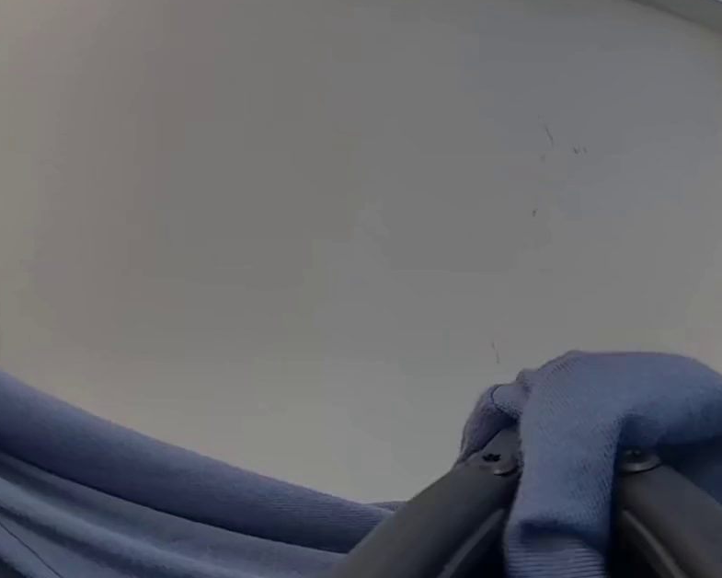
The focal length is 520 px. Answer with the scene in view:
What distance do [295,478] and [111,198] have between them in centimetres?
96.2

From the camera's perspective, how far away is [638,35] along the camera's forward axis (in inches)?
53.68

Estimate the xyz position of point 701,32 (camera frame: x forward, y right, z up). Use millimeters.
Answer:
(1330, 1095, 870)

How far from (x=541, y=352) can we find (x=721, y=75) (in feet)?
3.650

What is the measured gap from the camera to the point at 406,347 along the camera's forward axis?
4.557 ft

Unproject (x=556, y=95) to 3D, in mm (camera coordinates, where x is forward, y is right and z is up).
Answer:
(1384, 556, 573)

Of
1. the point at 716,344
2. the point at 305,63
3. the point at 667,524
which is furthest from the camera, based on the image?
the point at 305,63

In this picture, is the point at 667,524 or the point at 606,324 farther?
the point at 606,324

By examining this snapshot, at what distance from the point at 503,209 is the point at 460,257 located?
0.180 metres

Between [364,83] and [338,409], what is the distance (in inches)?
35.74

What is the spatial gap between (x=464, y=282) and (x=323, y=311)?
0.388m

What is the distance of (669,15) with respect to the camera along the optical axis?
4.442 feet

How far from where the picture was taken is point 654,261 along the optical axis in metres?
1.308

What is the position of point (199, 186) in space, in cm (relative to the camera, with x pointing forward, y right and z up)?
(150.8, -48.6, 27.5)

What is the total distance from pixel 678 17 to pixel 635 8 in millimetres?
165

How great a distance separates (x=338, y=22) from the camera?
149.8cm

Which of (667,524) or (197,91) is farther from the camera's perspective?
(197,91)

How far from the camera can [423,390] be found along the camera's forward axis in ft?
4.505

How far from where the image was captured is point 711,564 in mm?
55

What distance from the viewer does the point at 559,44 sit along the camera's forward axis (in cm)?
139.8

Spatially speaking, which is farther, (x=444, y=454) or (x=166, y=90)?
(x=166, y=90)

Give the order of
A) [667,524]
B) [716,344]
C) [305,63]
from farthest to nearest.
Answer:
[305,63], [716,344], [667,524]

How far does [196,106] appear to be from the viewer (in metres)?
1.534
